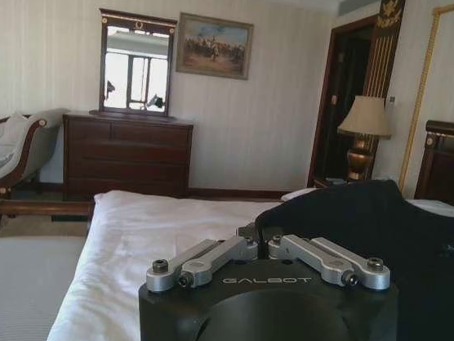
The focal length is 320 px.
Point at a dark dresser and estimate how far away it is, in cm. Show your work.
Location: (125, 153)
Opposite edges: (64, 155), (189, 155)
Size in the image = 189 - 64 = 125 px
Real size ≈ 112.1 cm
Distance from the camera = focal length × real size / size in the image = 320 × 112.1 / 125 = 287.0 cm
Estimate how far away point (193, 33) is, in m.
3.363
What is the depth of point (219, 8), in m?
3.385
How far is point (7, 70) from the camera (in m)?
3.032
